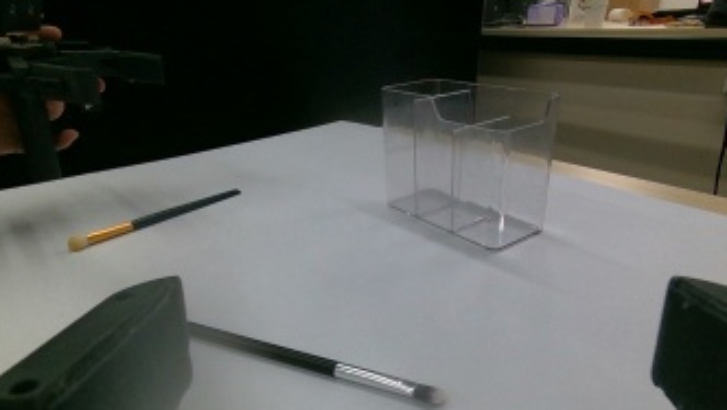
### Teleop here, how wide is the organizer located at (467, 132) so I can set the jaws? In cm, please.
13.1

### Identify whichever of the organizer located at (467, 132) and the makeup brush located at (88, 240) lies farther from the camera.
makeup brush

